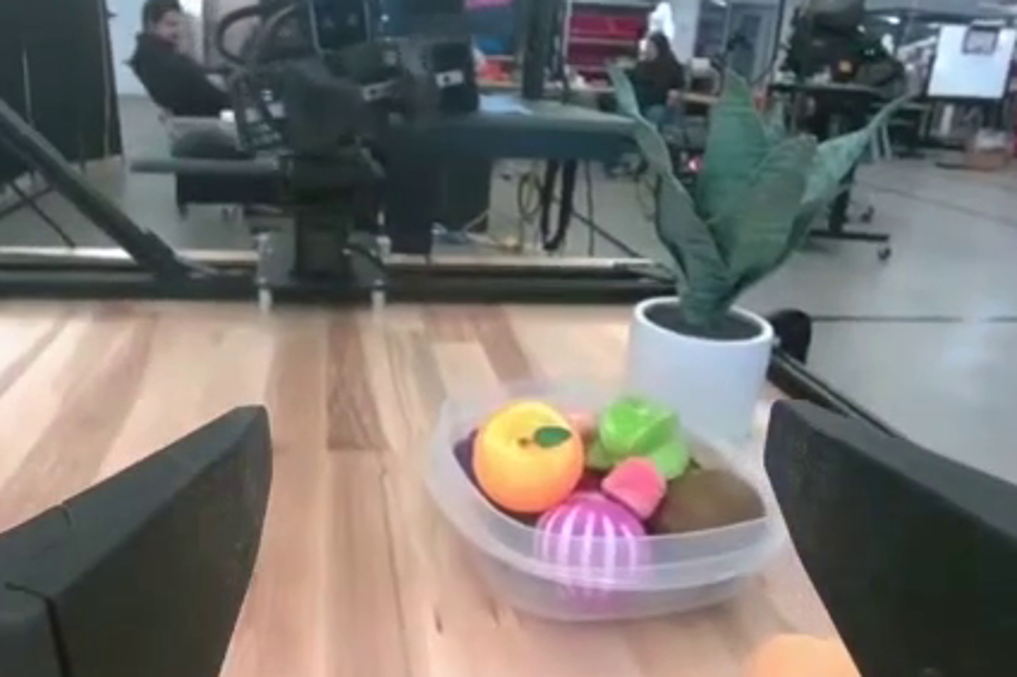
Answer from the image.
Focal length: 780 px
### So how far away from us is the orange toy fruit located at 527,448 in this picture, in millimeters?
Its depth is about 355 mm.

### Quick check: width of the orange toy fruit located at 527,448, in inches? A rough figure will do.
Maybe 2 in.

